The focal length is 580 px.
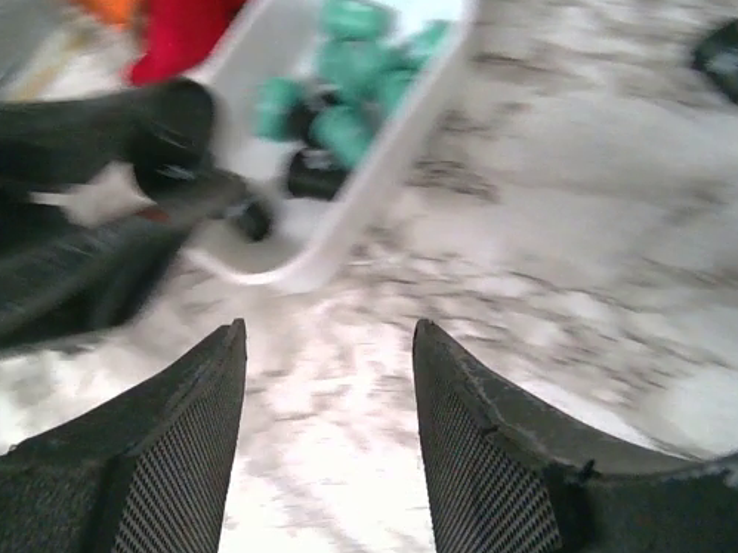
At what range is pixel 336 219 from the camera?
1.092 feet

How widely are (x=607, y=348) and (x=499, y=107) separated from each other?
17.4 cm

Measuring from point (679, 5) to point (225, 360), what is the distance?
0.390 m

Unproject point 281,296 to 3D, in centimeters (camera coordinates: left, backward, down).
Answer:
(6.1, -40.4, 1.4)

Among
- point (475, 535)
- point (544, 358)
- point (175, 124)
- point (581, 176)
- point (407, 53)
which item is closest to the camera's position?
point (475, 535)

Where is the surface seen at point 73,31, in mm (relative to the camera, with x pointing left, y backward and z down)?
(311, -587, -258)

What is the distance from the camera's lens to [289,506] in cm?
35.5

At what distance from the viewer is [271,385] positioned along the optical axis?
385 mm

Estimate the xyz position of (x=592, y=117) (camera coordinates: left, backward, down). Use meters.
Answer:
(-0.140, -0.370, -0.100)

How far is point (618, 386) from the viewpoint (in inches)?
12.42

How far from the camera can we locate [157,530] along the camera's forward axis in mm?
75

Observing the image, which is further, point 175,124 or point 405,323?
point 405,323

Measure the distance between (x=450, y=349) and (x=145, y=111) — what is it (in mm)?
138

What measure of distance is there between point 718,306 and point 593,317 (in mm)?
61

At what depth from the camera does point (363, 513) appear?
0.339 metres

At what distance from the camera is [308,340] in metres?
0.386

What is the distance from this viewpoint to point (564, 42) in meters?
0.394

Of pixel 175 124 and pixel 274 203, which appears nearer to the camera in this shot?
pixel 175 124

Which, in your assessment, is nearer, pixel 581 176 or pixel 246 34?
pixel 581 176

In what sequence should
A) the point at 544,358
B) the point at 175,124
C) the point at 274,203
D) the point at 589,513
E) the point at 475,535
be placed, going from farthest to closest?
the point at 274,203 > the point at 544,358 > the point at 175,124 > the point at 475,535 > the point at 589,513

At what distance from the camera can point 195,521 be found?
0.314ft

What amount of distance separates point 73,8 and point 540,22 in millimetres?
489
